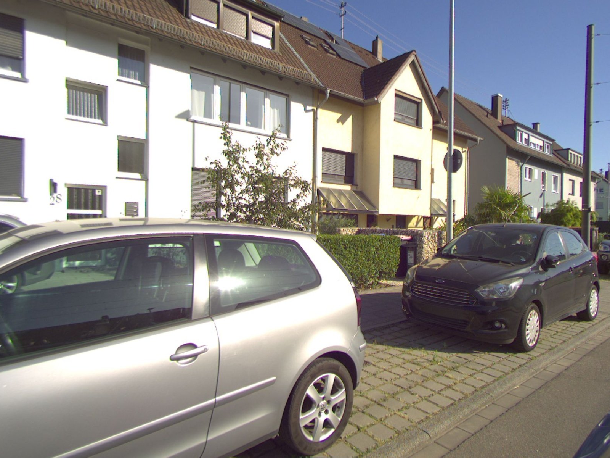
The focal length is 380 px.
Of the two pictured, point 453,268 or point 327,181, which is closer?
point 453,268

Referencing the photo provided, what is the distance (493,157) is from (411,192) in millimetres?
13192

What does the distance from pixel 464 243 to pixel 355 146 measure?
10909mm

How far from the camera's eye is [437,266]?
507cm

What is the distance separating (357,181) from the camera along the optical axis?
1622 centimetres

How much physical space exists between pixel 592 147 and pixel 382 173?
9.31 metres

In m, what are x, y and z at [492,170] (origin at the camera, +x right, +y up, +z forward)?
(13.37, 3.97, 26.43)

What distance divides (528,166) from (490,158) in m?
4.11

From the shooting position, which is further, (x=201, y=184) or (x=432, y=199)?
(x=432, y=199)

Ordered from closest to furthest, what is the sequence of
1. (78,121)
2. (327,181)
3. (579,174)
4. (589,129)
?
(78,121)
(327,181)
(589,129)
(579,174)

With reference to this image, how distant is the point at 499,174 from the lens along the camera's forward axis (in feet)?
85.4

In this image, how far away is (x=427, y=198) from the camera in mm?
17630

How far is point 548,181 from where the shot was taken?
30.7 metres

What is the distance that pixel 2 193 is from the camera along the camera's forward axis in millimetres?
9002

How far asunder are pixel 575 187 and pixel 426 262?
38482 mm

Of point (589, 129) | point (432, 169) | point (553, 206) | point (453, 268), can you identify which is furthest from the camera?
point (553, 206)

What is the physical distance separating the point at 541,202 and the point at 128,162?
99.8ft

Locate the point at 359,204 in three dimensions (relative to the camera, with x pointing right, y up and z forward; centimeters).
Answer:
(235, 101, 1620)

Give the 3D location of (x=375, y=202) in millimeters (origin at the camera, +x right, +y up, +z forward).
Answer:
(2975, 1084, 15793)

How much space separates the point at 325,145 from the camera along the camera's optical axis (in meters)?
14.9

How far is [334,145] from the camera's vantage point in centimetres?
1523

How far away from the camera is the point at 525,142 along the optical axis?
2800cm

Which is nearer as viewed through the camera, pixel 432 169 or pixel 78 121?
pixel 78 121
